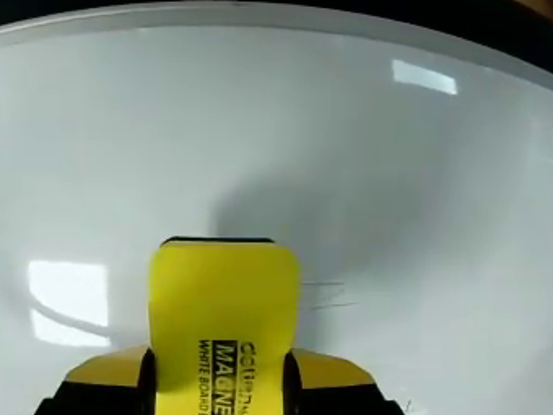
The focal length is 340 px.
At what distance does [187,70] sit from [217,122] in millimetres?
32

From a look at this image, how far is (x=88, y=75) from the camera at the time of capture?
15.4 centimetres

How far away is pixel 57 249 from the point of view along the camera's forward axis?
0.153 metres

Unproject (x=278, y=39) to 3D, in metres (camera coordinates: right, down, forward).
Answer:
(0.004, -0.089, 0.168)

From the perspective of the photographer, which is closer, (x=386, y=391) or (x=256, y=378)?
(x=256, y=378)

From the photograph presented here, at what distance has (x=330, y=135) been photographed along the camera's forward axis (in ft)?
0.572

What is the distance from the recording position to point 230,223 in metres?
0.167

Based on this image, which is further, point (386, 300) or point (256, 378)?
point (386, 300)

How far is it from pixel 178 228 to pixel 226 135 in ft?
0.170

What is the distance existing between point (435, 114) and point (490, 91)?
0.192 ft

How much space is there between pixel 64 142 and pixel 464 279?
24.8 cm

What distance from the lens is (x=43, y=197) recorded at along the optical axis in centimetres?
15.1

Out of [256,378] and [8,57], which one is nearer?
[256,378]

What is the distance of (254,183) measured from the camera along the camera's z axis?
0.169 meters

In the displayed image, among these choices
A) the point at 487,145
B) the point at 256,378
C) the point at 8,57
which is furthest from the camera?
the point at 487,145

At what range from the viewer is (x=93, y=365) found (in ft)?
0.259

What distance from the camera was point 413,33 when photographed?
18.1 centimetres

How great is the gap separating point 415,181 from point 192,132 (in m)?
0.124

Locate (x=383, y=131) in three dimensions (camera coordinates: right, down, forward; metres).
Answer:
(0.059, -0.041, 0.179)

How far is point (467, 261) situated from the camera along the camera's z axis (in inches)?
7.57

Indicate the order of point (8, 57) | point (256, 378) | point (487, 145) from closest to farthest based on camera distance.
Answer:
point (256, 378) < point (8, 57) < point (487, 145)

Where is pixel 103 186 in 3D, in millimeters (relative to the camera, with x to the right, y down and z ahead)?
(-87, -11, 157)

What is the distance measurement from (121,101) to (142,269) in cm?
8.7
